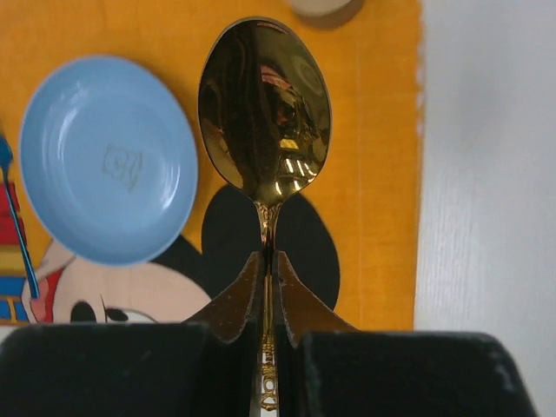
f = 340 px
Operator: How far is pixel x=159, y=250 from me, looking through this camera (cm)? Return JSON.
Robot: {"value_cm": 32.1}
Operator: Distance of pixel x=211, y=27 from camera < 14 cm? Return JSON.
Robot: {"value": false}
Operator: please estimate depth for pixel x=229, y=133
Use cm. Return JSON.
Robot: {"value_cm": 11.7}
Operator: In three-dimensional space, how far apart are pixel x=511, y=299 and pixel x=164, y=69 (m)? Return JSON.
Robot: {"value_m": 0.371}
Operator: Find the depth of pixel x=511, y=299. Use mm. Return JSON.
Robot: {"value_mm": 283}
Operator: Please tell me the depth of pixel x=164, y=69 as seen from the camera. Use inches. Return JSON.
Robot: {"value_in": 12.6}
